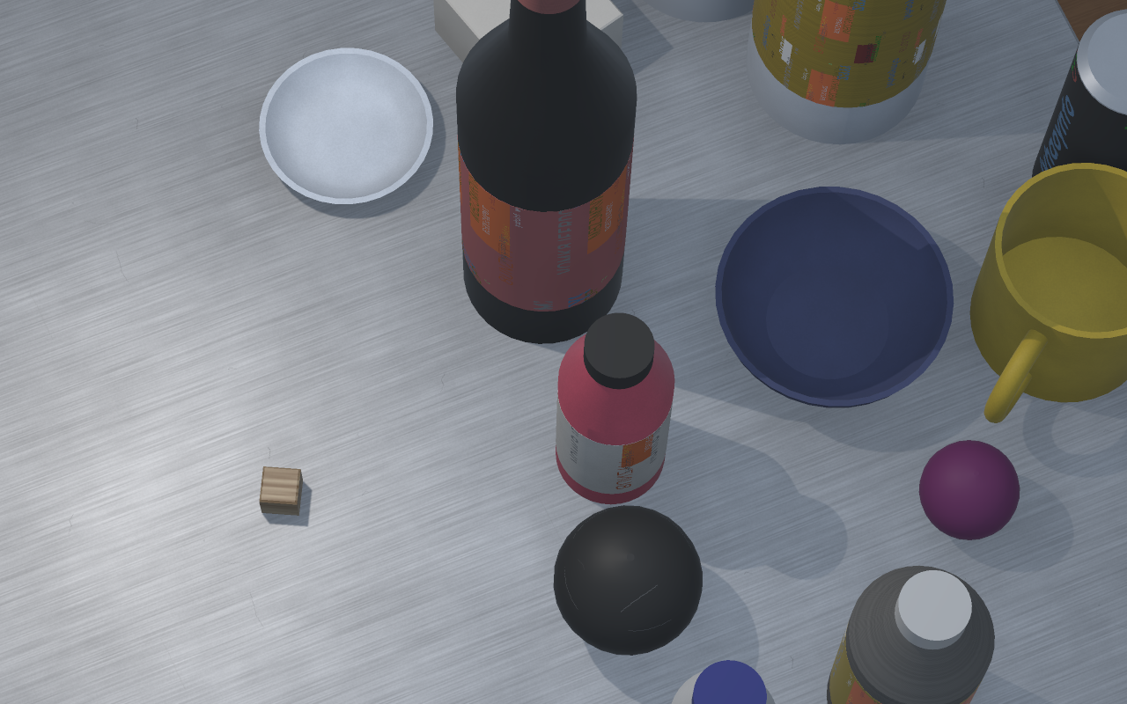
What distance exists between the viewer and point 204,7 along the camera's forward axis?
1.479m

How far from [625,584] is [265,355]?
8.74 inches

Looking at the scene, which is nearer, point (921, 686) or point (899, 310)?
point (921, 686)

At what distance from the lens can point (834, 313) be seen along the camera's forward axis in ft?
4.653

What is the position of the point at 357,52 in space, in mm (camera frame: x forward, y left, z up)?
(1453, 100, 145)

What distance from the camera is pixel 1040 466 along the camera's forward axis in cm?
139.5

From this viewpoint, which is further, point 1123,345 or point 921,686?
point 1123,345

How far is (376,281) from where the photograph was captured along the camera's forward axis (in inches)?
56.12

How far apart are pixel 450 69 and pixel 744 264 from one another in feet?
0.592

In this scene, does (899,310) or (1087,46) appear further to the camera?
(899,310)

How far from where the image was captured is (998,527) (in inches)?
53.38

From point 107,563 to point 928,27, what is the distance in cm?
44.9

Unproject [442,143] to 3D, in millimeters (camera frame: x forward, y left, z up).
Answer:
(1453, 59, 101)

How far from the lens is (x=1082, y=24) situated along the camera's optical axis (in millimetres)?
2434

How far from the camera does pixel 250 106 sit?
145.9cm

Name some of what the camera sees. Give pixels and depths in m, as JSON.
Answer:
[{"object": "bottle", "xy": [614, 410], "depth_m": 1.289}, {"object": "bowl", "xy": [346, 126], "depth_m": 1.451}]

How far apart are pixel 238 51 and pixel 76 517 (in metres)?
0.250

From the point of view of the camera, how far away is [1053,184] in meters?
1.375
